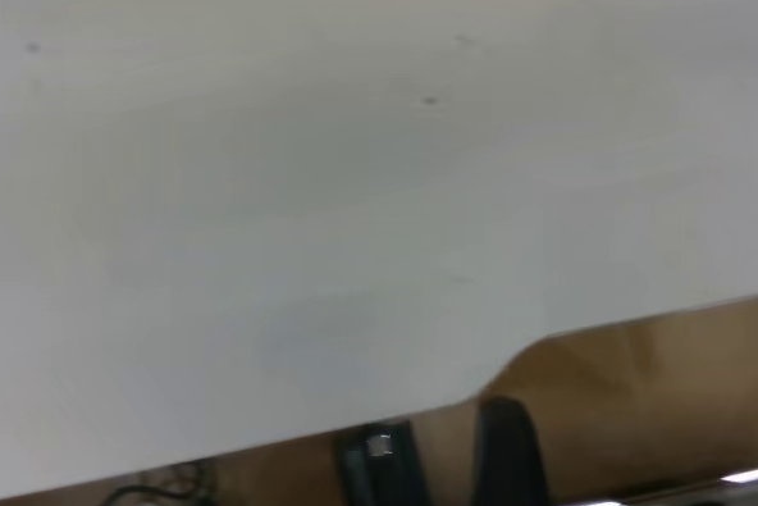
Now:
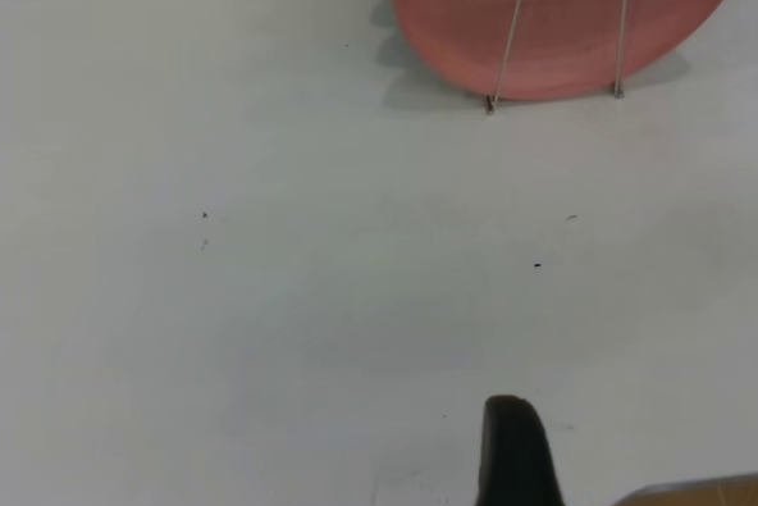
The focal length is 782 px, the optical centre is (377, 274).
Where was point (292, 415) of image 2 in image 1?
[179, 284]
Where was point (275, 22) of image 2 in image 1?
out of view
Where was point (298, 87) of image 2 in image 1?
out of view
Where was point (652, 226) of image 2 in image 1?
[565, 47]
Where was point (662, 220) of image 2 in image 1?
[576, 41]
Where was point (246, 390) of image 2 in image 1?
[123, 258]
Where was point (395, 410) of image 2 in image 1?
[292, 272]
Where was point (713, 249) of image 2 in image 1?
[629, 72]
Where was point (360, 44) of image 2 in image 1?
out of view
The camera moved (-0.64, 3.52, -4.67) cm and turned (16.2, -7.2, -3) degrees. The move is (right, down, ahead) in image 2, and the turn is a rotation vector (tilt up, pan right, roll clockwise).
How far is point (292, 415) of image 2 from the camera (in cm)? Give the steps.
In image 1: (179, 284)
Lens distortion: small
With the camera's turn undone = (179, 284) rotated by (-16.2, 7.2, 3) degrees = (269, 501)
Shift in y = 501 - 415 = 86 px
Pixels from centre = 501 - 274 = 227 px
Depth = (focal length × move down - pixels from centre × move ahead) / shift = (782 × 3.52 - 227 × (-4.67)) / 86 = (2752.64 - (-1060.09)) / 86 = 3812.73 / 86 = 44.3 cm
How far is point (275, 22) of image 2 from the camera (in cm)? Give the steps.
In image 1: out of view, so can't triangulate
Depth ≈ 57.3 cm
